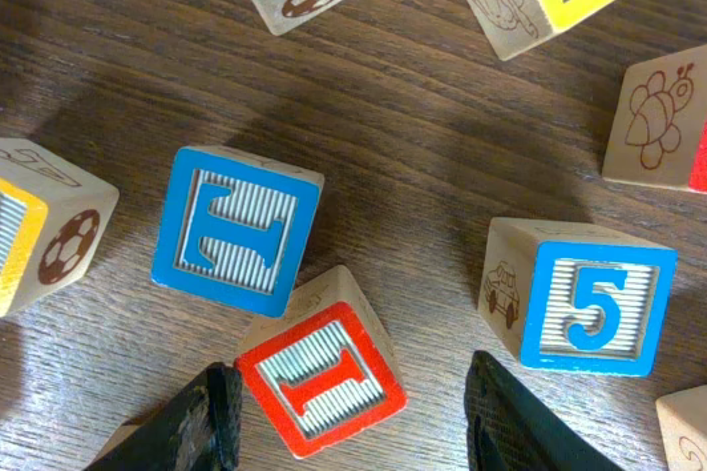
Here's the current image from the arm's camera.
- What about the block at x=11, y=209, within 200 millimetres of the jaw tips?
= yes
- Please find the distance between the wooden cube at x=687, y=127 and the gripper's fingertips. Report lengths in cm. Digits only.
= 9.3
